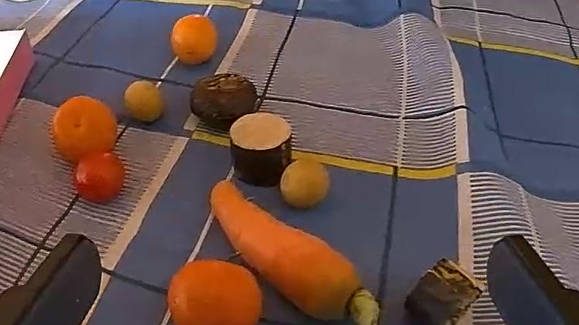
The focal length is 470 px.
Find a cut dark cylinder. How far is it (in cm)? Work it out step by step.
Location: (261, 147)
Endpoints: (261, 112), (261, 186)
Size in pixels = 186 − 112 = 74 px
Real size ≈ 4.3 cm
Depth = focal length × real size ÷ size in pixels = 470 × 4.3 ÷ 74 = 27.3 cm
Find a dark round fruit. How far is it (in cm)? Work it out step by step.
Location: (225, 97)
Endpoints: (196, 117), (250, 79)
Size in pixels = √((250 − 196)² + (117 − 79)²) = 66 px
Real size ≈ 4.2 cm
Depth = focal length × real size ÷ size in pixels = 470 × 4.2 ÷ 66 = 29.9 cm
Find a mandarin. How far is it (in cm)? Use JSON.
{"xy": [215, 300], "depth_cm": 17.7}
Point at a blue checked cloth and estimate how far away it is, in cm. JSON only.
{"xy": [572, 100], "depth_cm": 32.6}
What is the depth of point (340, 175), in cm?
27.4
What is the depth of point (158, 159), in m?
0.279
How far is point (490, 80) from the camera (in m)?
0.345
